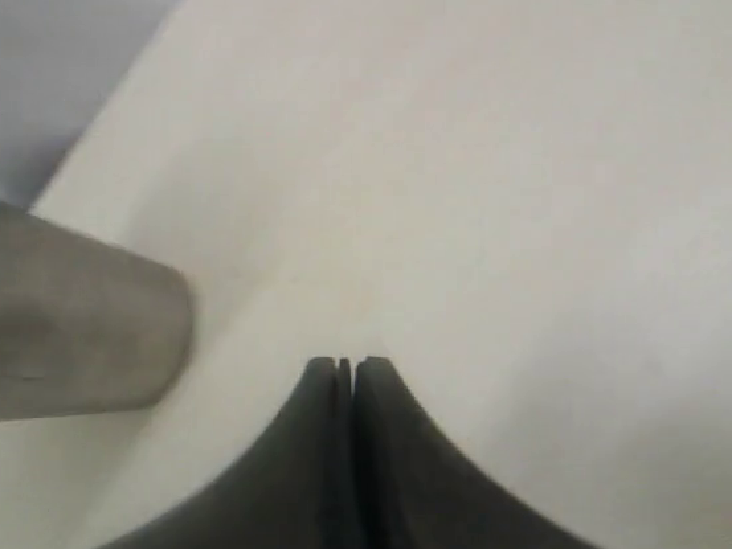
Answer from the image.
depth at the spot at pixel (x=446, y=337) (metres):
0.20
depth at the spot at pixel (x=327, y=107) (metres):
0.25
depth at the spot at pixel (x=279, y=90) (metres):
0.27
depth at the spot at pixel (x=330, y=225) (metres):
0.24
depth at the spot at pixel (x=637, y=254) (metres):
0.18
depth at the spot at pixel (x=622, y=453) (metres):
0.17
